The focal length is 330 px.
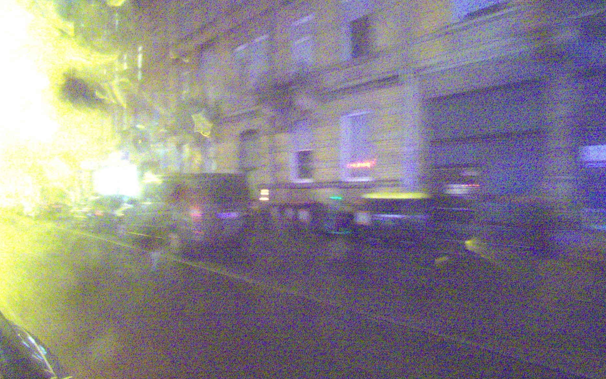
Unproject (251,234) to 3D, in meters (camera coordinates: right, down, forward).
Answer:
(-1.29, 1.08, 8.15)

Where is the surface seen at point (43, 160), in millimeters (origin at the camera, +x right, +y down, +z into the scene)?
(-25734, -2775, 31996)

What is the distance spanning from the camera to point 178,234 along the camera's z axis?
7.66 m

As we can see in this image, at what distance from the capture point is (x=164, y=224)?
26.4ft

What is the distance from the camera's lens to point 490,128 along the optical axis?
778cm

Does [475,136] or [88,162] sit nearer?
[475,136]

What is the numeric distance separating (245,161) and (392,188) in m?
6.84

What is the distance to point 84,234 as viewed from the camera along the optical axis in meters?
11.4

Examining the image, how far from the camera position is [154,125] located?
18380 mm

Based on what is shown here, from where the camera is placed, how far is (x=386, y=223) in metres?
7.71

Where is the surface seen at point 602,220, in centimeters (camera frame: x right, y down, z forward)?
(598, 60, 662)

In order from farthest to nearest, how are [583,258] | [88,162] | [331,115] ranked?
[88,162]
[331,115]
[583,258]

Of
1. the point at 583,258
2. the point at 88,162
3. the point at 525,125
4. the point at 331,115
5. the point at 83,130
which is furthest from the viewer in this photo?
the point at 83,130

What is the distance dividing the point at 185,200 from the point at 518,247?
7.47 meters

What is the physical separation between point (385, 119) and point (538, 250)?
4.71 m

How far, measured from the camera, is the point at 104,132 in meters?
24.4

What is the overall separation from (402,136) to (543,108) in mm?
3106

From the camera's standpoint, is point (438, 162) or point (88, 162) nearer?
point (438, 162)

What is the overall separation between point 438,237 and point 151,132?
54.3 ft

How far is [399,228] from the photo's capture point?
7.55m

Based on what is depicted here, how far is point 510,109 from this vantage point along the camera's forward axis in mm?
7542

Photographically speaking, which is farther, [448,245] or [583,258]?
[448,245]

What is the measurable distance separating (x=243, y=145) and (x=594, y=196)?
11.2 metres
